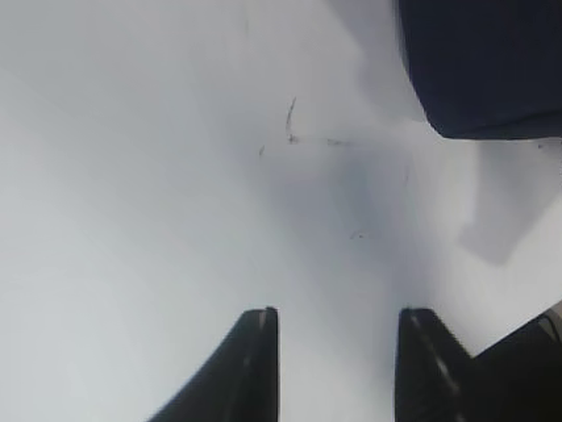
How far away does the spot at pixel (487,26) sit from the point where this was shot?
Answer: Approximately 23.8 centimeters.
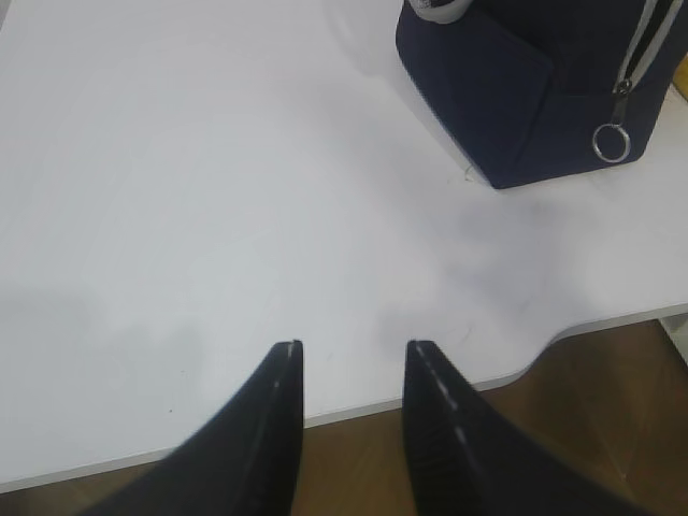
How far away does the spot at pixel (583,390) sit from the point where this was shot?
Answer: Approximately 121.7 centimeters.
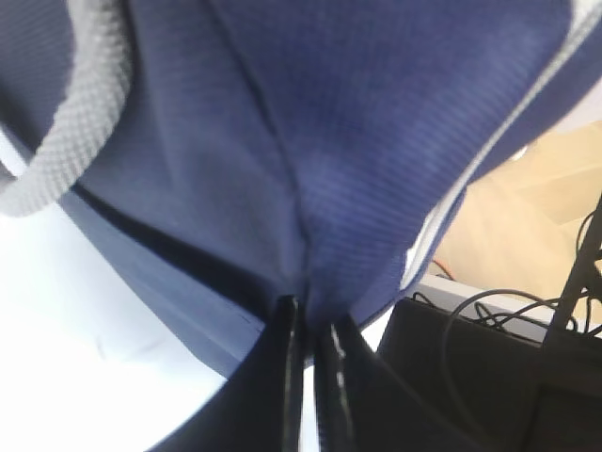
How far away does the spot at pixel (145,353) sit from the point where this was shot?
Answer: Approximately 26.3 centimeters.
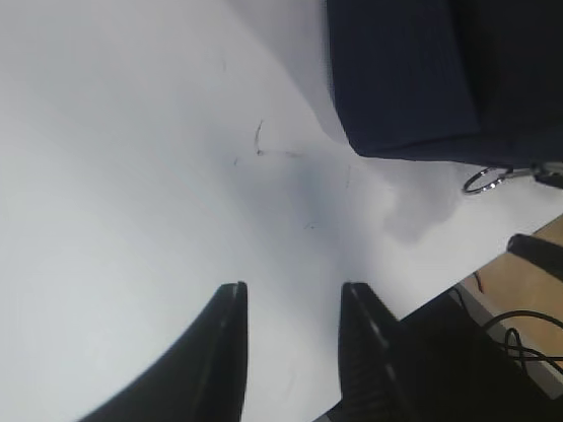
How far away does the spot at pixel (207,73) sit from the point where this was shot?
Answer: Approximately 30.3 centimeters.
